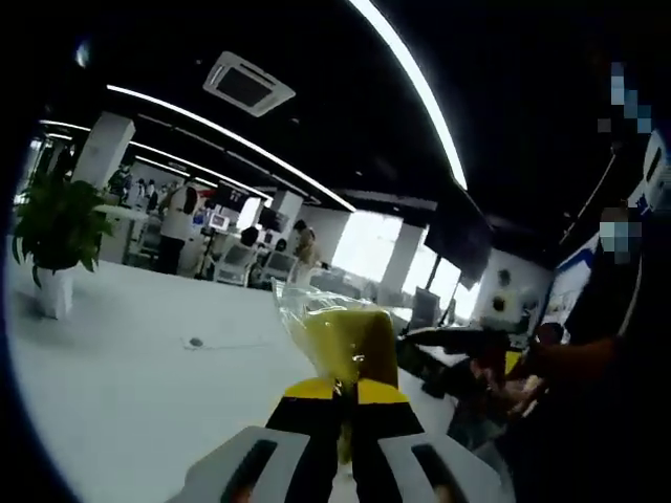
> closer one? the spot at 213,132 / the yellow block at 352,351
Answer in JSON.
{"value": "yellow block at 352,351"}
> camera to the spot at 255,310 distance pls
Use feet. Roughly is fine. Answer in JSON.
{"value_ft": 3}
> Pick the farther one: the spot at 210,238 or the spot at 375,226. Answer in JSON.
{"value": "spot at 375,226"}
> Estimate how far from the lens the spot at 398,231 is. Use feet. Roughly is fine. Answer in JSON.
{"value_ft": 16}
> Need depth of the spot at 158,218 from the camera. Use feet. Roughly is fine. Answer in JSON.
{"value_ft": 6}
> The spot at 342,384: less than 0.1 feet from camera? Answer in JSON.
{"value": false}
